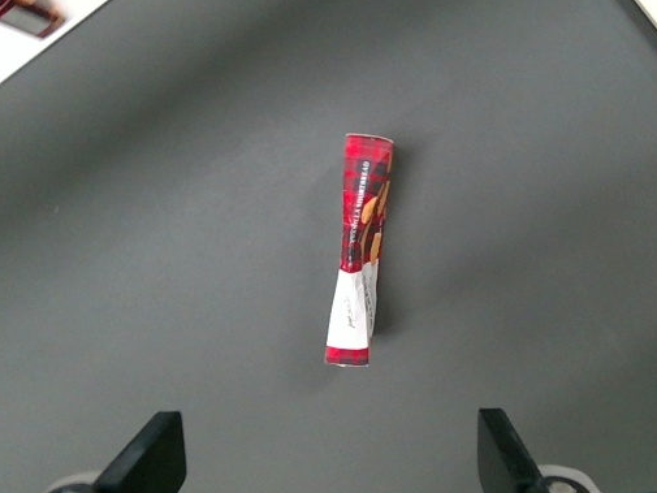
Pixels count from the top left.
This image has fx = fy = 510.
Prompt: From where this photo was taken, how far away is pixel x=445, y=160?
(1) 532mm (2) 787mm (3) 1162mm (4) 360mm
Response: 1

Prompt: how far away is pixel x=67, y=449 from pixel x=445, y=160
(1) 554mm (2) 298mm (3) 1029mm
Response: 1

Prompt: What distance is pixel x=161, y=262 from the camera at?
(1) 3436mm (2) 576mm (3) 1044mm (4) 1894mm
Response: 2

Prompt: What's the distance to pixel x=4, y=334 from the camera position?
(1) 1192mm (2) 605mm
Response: 2

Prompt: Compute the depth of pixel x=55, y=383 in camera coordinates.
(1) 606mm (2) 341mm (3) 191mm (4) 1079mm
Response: 1

